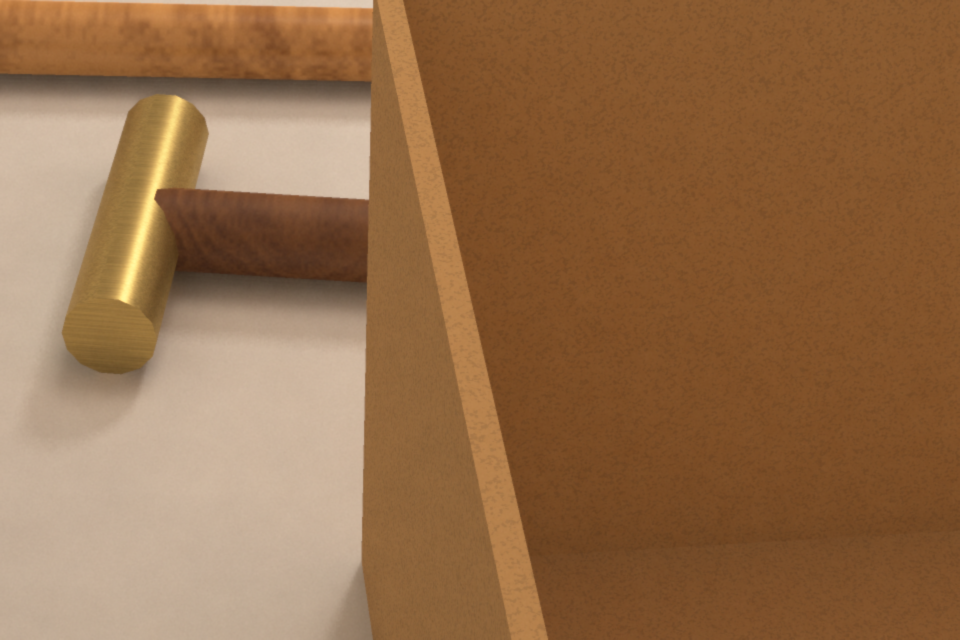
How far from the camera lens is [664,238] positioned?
0.58 meters

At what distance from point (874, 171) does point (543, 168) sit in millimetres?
80

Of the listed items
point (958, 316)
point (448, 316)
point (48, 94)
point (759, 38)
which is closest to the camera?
point (448, 316)

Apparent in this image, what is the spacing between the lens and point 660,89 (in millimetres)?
553

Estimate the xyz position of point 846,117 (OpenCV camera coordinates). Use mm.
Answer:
(85, -47, 564)

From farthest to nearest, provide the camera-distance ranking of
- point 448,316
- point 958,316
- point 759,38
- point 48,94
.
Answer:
point 48,94 > point 958,316 > point 759,38 > point 448,316

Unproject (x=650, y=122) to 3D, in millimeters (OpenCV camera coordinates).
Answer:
(39, -45, 558)

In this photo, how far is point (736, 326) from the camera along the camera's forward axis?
0.60 metres

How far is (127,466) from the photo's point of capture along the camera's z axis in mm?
659

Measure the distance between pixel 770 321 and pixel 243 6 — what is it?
0.934ft

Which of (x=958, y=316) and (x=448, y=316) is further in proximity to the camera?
(x=958, y=316)

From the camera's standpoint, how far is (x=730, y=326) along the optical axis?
597 millimetres

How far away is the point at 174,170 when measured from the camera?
735 mm

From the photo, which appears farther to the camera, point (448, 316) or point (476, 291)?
point (476, 291)

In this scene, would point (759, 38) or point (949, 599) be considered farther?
point (949, 599)

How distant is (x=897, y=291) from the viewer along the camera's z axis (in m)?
0.60

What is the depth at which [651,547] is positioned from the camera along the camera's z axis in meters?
0.64

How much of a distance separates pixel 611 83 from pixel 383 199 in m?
0.06

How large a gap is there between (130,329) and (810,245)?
0.668 feet

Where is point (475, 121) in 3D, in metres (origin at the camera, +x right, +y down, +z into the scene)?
(-0.001, -0.045, 0.551)

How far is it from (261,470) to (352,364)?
5.4 centimetres

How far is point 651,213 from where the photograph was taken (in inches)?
22.56

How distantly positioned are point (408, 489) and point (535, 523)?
124 millimetres
